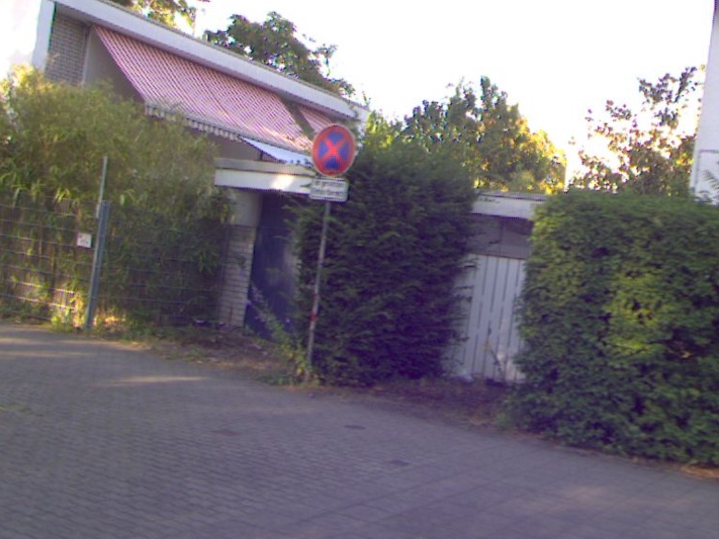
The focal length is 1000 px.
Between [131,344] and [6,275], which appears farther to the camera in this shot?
[6,275]

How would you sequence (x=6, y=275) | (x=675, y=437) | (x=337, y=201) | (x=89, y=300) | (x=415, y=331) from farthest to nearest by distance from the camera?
(x=6, y=275)
(x=89, y=300)
(x=415, y=331)
(x=337, y=201)
(x=675, y=437)

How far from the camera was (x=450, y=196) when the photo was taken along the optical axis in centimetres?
1274

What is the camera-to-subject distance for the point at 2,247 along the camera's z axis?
50.0ft

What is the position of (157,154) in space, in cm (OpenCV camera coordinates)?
(-290, -161, 1489)

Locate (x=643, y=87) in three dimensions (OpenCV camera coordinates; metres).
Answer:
(7.02, -4.32, 23.97)

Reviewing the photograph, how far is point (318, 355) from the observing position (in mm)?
11884

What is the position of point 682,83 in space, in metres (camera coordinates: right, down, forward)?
(7.50, -4.16, 22.52)

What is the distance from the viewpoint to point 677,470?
29.0 ft

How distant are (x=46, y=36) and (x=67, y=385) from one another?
42.6 feet

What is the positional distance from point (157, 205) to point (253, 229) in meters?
1.46

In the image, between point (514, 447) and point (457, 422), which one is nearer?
point (514, 447)

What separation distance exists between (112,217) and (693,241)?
8132mm

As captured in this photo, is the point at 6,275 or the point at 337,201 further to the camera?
the point at 6,275

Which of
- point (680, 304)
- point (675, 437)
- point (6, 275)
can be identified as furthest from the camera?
point (6, 275)

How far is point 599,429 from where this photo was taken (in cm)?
943

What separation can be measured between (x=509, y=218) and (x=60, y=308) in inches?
257

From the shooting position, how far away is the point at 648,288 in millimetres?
9225

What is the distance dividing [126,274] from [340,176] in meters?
4.20

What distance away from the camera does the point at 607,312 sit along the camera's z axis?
933cm

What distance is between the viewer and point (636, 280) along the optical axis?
365 inches

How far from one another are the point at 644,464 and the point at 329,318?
419cm

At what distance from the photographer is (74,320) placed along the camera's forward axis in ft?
46.7
